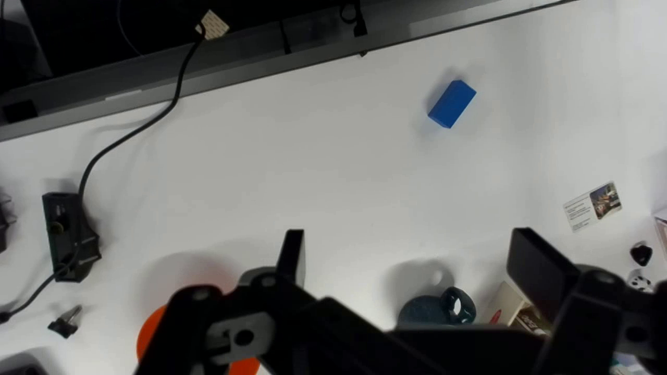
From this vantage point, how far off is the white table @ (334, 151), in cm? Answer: The depth of the white table @ (334, 151) is 54.9 centimeters.
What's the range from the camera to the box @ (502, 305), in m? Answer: The box @ (502, 305) appears at a camera distance of 0.600 meters.
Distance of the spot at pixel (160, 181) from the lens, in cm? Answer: The z-distance from the camera to the spot at pixel (160, 181) is 54.9 centimeters.
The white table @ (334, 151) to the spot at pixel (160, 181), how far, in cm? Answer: Measured point to point, the white table @ (334, 151) and the spot at pixel (160, 181) are 25.4 centimeters apart.
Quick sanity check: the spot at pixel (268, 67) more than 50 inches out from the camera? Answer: No
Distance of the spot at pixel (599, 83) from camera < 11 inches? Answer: No
